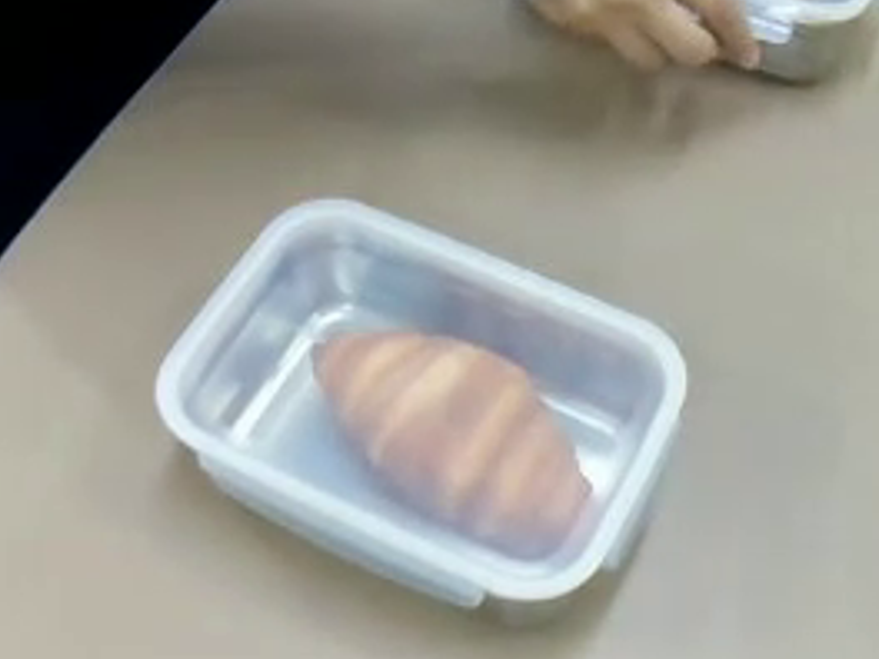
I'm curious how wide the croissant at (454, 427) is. 0.071 meters
